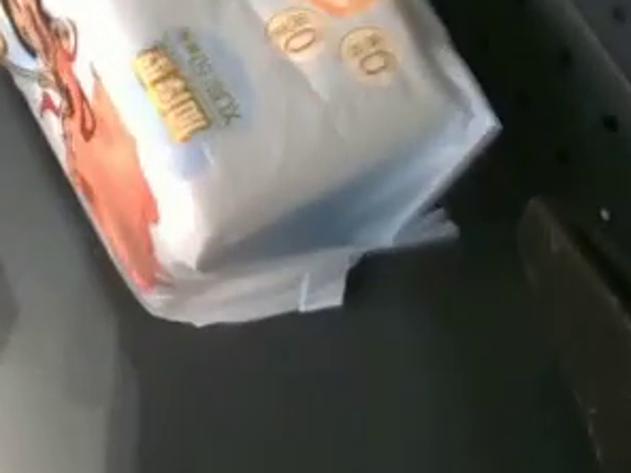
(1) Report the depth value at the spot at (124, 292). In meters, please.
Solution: Approx. 0.208 meters
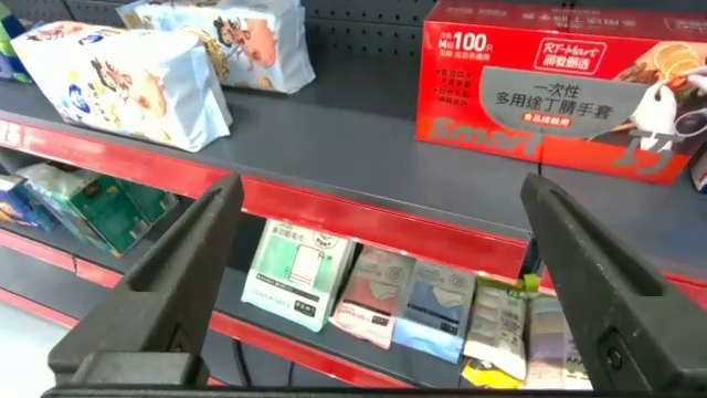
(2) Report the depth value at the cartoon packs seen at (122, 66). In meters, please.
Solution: Approx. 0.364 meters
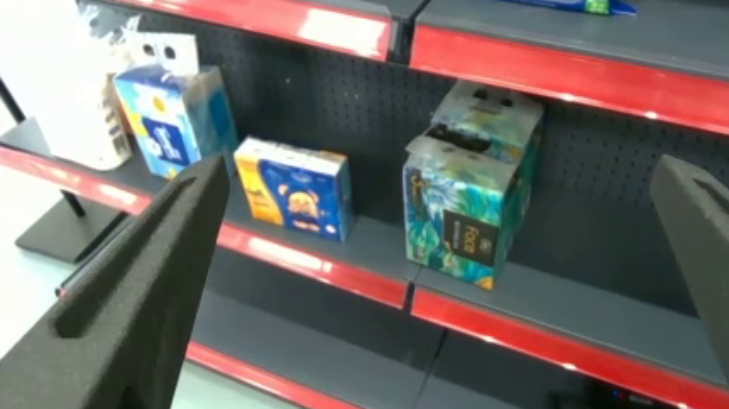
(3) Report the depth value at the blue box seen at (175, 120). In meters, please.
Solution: Approx. 0.804 meters
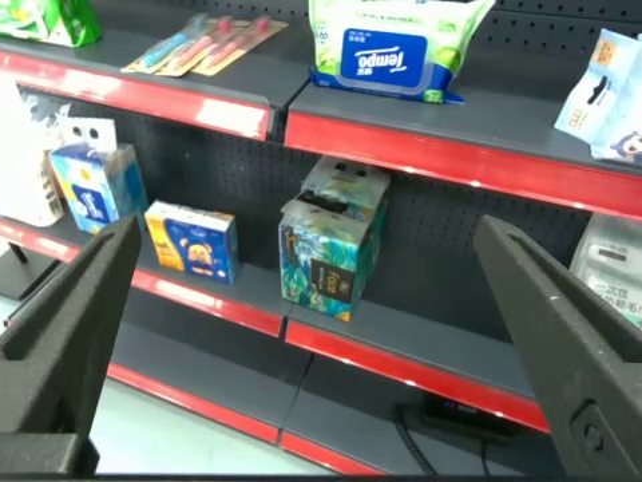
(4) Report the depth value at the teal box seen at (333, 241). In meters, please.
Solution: Approx. 0.649 meters
